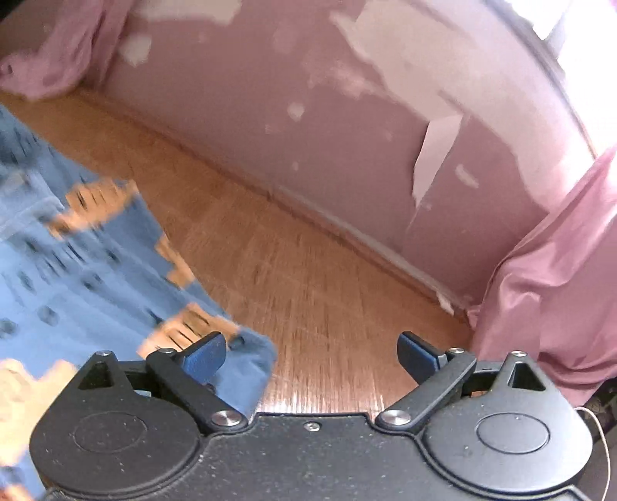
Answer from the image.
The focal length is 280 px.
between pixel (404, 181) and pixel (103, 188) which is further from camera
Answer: Pixel (404, 181) is further away.
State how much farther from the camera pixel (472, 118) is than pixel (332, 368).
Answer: Something like 215mm.
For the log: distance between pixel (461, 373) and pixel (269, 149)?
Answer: About 498mm, straight-line.
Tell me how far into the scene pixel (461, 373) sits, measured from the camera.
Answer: Around 73mm.
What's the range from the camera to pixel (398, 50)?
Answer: It's 395mm away.
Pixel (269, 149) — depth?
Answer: Approximately 488mm.
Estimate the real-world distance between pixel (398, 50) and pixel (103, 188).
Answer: Best guess: 512mm.
